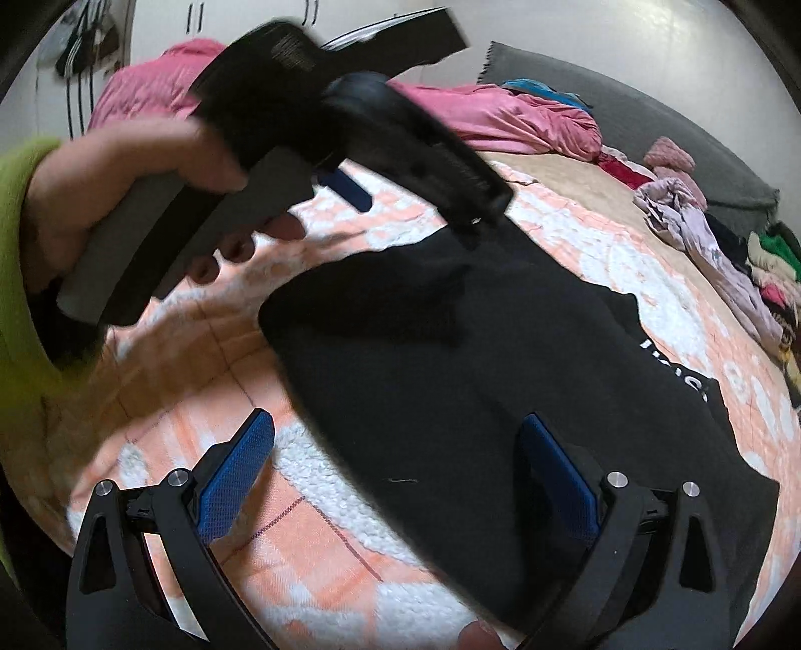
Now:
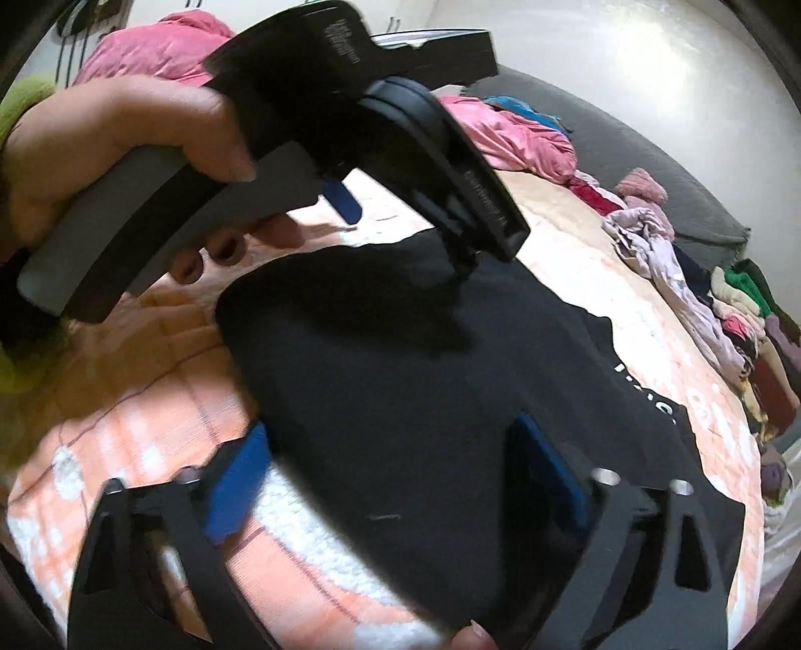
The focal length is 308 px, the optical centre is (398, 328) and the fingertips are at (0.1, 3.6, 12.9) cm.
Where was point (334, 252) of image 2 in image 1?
[360, 258]
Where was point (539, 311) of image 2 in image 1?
[556, 294]
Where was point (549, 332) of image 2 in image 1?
[567, 314]
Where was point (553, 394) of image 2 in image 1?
[571, 377]
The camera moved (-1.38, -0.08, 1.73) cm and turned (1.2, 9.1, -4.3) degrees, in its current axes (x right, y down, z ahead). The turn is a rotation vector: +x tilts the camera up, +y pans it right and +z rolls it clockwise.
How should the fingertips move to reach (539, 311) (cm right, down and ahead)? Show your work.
In image 1: (556, 294)
Lens distortion: too large to triangulate
Depth by eye: about 19.0 cm
Right of the camera: about 9.4 cm
Down from the camera: about -1.1 cm
From the fingertips = (right, down, depth) - fingertips = (9.4, -1.1, 19.0) - (0.1, 3.6, 12.9) = (9.3, -4.7, 6.1) cm
Would the fingertips close on that exact spot? no
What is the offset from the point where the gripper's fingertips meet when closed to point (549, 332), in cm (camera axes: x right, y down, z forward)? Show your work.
In image 1: (567, 314)
Lens distortion: too large to triangulate
Depth by eye: about 18.0 cm
Right of the camera: about 9.7 cm
Down from the camera: about 0.3 cm
From the fingertips = (right, down, depth) - fingertips = (9.7, 0.3, 18.0) - (0.1, 3.6, 12.9) = (9.6, -3.3, 5.1) cm
Would the fingertips close on that exact spot? no
